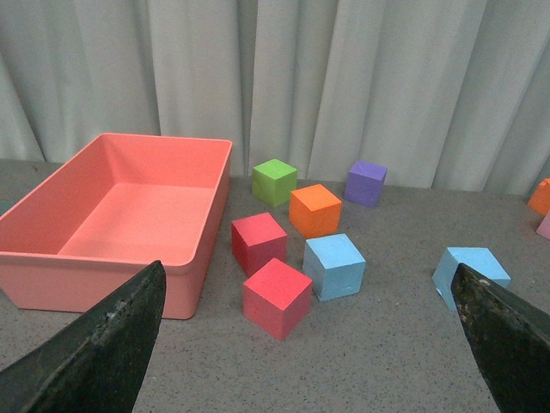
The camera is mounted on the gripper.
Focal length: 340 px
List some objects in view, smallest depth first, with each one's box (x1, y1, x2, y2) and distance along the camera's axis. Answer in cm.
1. pink cube: [243, 258, 313, 341], 37.8 cm
2. light blue cube: [302, 234, 366, 301], 42.4 cm
3. light blue cube: [432, 247, 511, 311], 44.1 cm
4. pink cube: [232, 213, 288, 277], 45.6 cm
5. orange cube: [289, 184, 342, 238], 52.4 cm
6. green cube: [252, 159, 297, 207], 60.2 cm
7. pink cube: [536, 212, 550, 239], 60.4 cm
8. gray curtain: [0, 0, 550, 194], 61.2 cm
9. pink plastic bin: [0, 133, 232, 319], 61.4 cm
10. purple cube: [345, 161, 388, 207], 63.1 cm
11. orange cube: [528, 178, 550, 216], 67.1 cm

